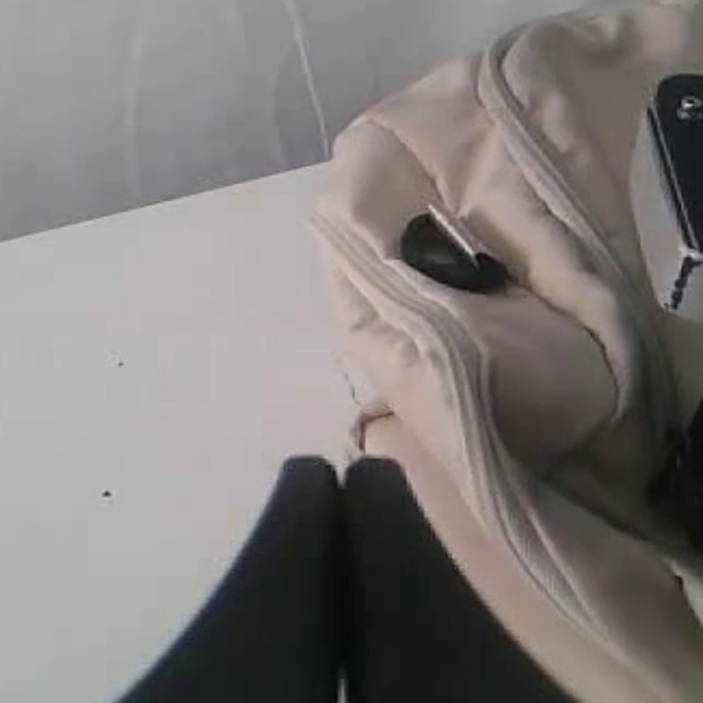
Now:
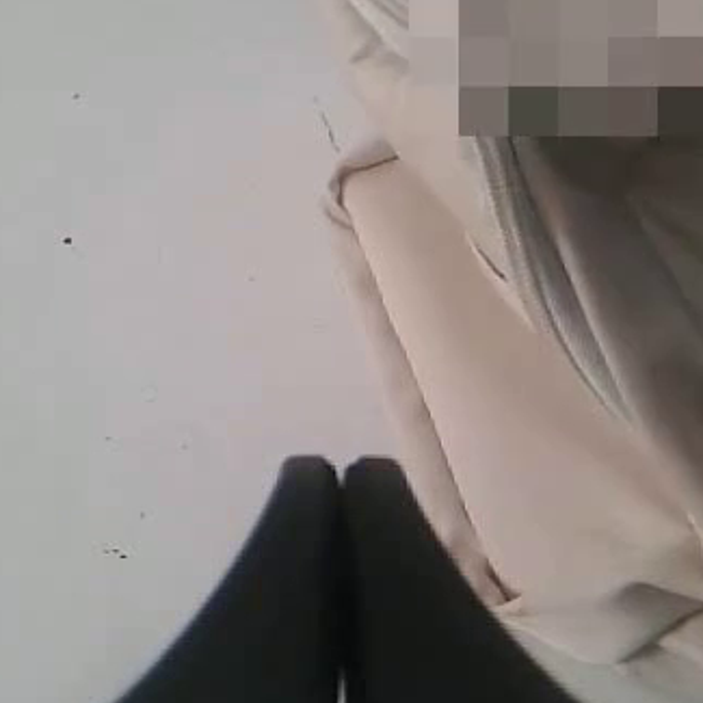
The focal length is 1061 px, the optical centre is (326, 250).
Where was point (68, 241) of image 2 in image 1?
[105, 495]
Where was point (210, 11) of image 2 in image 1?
[242, 290]
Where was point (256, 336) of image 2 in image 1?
hidden
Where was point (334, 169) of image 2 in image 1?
[355, 418]
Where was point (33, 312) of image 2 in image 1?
[69, 562]
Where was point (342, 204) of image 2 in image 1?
[363, 447]
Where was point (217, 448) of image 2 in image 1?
hidden
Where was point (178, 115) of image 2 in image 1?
[211, 380]
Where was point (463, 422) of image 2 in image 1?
hidden
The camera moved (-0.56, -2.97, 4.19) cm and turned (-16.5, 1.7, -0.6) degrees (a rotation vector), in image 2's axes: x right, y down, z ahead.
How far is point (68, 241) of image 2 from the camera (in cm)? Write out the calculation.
Match in image 1: (105, 495)
Lens distortion: small
Corrected for the turn = (105, 495) rotated by (16.5, -1.7, 0.6) degrees = (76, 183)
Shift in y = 183 − 241 = -58 px
Pixels from centre = 183 − 250 = -67 px
Depth = (focal length × move down − pixels from centre × move ahead) / shift = (1061 × (-2.97) − (-67) × 4.19) / (-58) = (-3151.17 − (-280.73)) / (-58) = -2870.44 / (-58) = 49.5 cm
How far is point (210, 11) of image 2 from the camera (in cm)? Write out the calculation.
Match in image 1: (242, 290)
Lens distortion: small
Corrected for the turn = (242, 290) rotated by (16.5, -1.7, 0.6) degrees = (208, -23)
Shift in y = -23 − 11 = -34 px
Pixels from centre = -23 − 250 = -273 px
Depth = (focal length × move down − pixels from centre × move ahead) / shift = (1061 × (-2.97) − (-273) × 4.19) / (-34) = (-3151.17 − (-1143.87)) / (-34) = -2007.3 / (-34) = 59.0 cm
